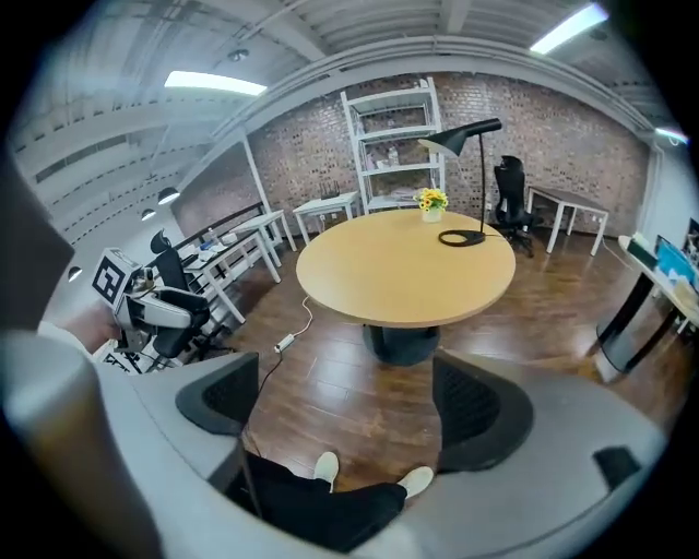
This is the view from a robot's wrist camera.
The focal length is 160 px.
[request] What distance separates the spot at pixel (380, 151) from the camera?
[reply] The camera is 216 cm from the spot at pixel (380, 151).
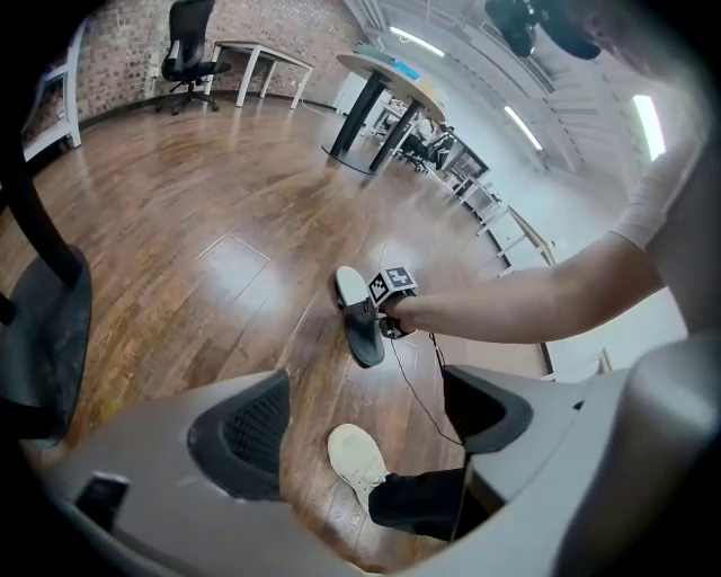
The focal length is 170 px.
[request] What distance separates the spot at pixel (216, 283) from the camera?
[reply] The camera is 35 cm from the spot at pixel (216, 283).
